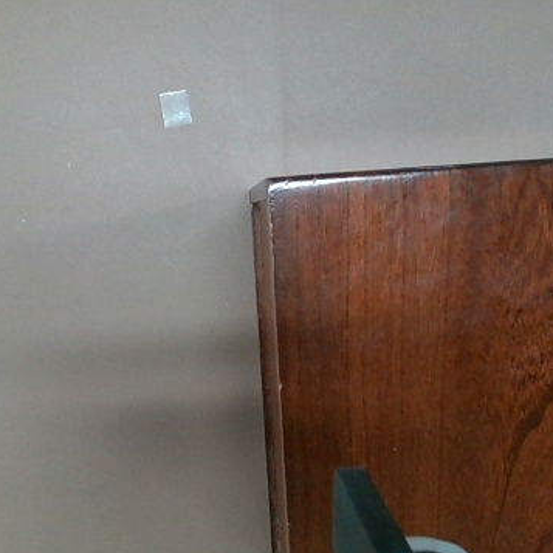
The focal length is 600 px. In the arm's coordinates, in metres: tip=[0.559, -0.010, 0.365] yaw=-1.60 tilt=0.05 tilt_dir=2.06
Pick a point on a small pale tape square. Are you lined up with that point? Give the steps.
Small pale tape square: at (177, 110)
Where the gripper would land: (203, 288)
Gap right in the image ≈ -0.019 m
Gap up in the image ≈ 0.155 m
Image right, in the arm's axes = (cos(yaw), sin(yaw)) = (cos(-1.60), sin(-1.60)) = (-0.029, -1.000)
Image up, in the arm's axes = (-sin(yaw), cos(yaw)) = (1.000, -0.029)
Move = gap right · image right + gap up · image up = -0.019 · (-0.029, -1.000) + 0.155 · (1.000, -0.029) = (0.156, 0.015) m
New position = tip + move = (0.559, -0.010) + (0.156, 0.015) = (0.715, 0.005) m
Length of the move = √(0.156² + 0.015²) = 0.157 m
Lined up (within 0.02 m)? 0.157 ≥ 0.02, so no
